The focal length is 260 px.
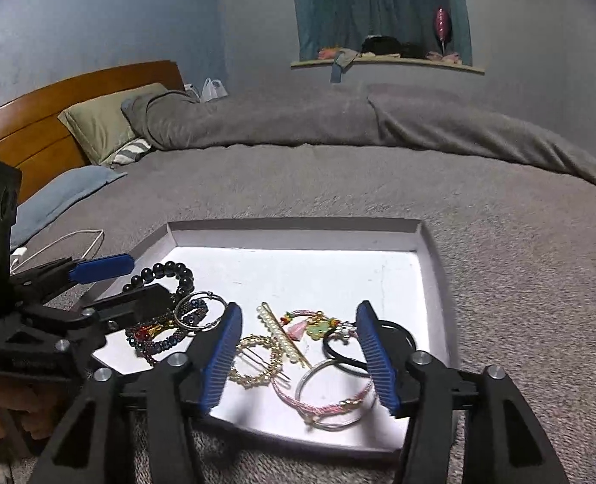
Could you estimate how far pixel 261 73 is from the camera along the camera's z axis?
2024mm

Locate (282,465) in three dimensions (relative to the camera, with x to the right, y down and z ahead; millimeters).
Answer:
(-8, 113, 98)

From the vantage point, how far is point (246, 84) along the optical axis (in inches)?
83.38

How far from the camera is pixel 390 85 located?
3.282 ft

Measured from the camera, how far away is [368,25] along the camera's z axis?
1.889 m

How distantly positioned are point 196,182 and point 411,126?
1.667 feet

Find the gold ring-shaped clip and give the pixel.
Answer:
[256, 358]

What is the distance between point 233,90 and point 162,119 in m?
1.544

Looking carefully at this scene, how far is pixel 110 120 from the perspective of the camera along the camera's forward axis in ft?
2.963

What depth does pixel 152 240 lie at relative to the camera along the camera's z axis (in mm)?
281

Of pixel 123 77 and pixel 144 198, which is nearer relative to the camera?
pixel 144 198

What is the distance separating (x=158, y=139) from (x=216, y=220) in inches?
35.81

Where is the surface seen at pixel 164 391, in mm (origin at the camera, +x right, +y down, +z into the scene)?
(-37, 42, 58)

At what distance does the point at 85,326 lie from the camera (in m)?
0.084

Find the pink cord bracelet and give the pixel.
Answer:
(325, 411)

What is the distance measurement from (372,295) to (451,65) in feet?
7.384

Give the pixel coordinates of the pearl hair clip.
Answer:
[278,334]

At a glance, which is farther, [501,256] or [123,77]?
[123,77]

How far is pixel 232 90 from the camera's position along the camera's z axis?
7.145ft

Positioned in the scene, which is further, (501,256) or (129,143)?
(129,143)
